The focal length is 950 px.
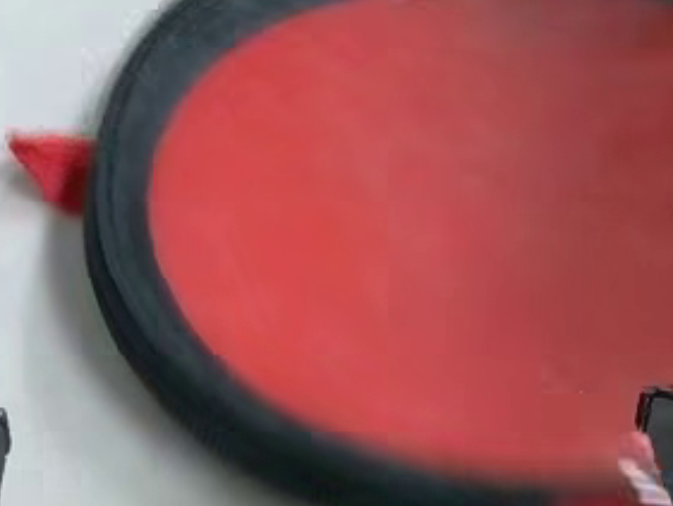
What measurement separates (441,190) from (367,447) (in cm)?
6.3

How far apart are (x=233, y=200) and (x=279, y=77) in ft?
0.127

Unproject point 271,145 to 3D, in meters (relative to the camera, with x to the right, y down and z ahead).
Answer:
(-0.014, -0.023, 0.207)

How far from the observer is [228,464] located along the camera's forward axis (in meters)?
0.172

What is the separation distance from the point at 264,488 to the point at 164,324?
0.116 feet

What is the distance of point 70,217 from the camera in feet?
0.672

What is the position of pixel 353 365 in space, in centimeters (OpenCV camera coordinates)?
(0.3, 2.1, 17.6)

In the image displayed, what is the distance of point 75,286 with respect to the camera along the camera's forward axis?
0.635 ft

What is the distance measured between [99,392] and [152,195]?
0.140 feet

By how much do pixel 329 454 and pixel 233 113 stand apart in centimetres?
8.4

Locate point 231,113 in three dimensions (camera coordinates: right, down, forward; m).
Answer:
(-0.024, -0.031, 0.212)

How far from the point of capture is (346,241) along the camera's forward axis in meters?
0.193

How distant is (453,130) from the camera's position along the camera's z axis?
217 mm

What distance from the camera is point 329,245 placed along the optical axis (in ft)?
0.630

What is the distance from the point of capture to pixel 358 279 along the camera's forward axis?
0.188 m

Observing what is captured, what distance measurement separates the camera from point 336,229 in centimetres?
19.5

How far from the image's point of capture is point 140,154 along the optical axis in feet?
0.664
